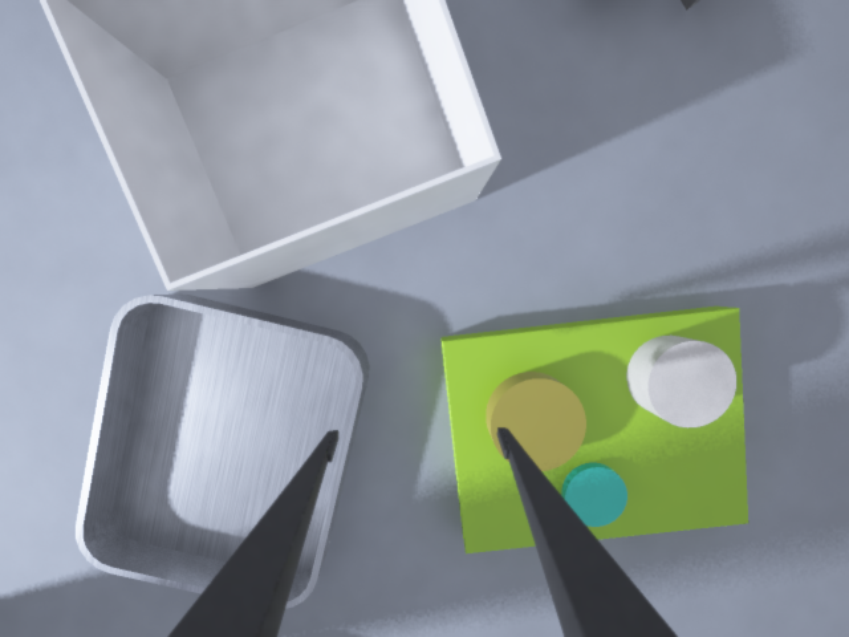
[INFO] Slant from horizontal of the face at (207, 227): 90 degrees
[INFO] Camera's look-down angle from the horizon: 85 degrees
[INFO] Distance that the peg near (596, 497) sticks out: 0.007 meters
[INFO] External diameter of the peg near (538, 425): 0.054 meters
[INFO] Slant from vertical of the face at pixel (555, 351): 90 degrees
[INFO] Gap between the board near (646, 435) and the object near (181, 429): 0.048 meters
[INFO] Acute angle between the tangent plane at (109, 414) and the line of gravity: 1 degree
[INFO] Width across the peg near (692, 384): 0.048 meters
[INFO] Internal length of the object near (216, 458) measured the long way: 0.164 meters
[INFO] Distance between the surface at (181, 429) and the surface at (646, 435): 0.293 meters
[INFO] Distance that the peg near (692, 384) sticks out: 0.023 meters
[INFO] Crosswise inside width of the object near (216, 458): 0.140 meters
